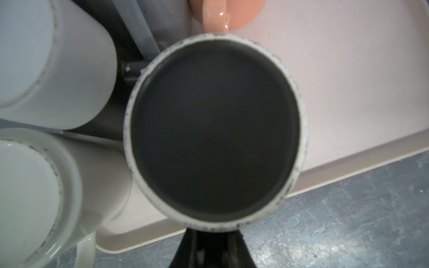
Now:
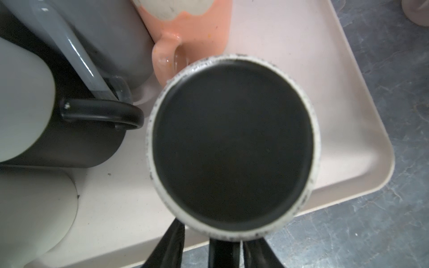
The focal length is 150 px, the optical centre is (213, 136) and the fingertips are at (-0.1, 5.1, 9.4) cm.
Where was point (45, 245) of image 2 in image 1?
[108, 214]
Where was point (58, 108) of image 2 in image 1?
[120, 72]
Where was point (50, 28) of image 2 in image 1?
out of view
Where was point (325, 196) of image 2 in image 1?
[383, 153]
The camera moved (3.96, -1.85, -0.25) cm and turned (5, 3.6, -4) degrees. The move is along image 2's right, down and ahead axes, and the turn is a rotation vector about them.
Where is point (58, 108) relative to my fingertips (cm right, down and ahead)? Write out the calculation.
In image 1: (120, 72)
Lens distortion: small
With the camera's turn undone = (120, 72) rotated by (-5, -3.6, 4) degrees = (114, 78)
Shift in x = 114 − 58 = 56 px
Pixels from centre = 114 − 213 = -99 px
Depth = (focal length × move right − pixels from centre × move ahead) ÷ shift = (150 × 3.96 − (-99) × (-0.25)) ÷ 56 = (594 − 24.75) ÷ 56 = 569.25 ÷ 56 = 10.2 cm
Right of the camera = (x − centre x) × depth ÷ focal length = (58 − 213) × 10.2 ÷ 150 = -10.5 cm
Down from the camera = (y − centre y) × depth ÷ focal length = (108 − 136) × 10.2 ÷ 150 = -1.9 cm
From the fingertips = (right, down, depth) − fingertips = (-10.5, -1.9, 10.2) − (-0.1, 5.1, 9.4) = (-10.4, -7.0, 0.8) cm
Between the fingers? no
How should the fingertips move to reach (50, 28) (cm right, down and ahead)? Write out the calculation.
In image 1: out of view, so can't triangulate
Depth ≈ 9.3 cm
Right of the camera ≈ -10.1 cm
Down from the camera ≈ -6.3 cm
From the fingertips = (right, down, depth) − fingertips = (-10.1, -6.3, 9.3) − (-0.1, 5.1, 9.4) = (-10.0, -11.4, -0.1) cm
Between the fingers? no
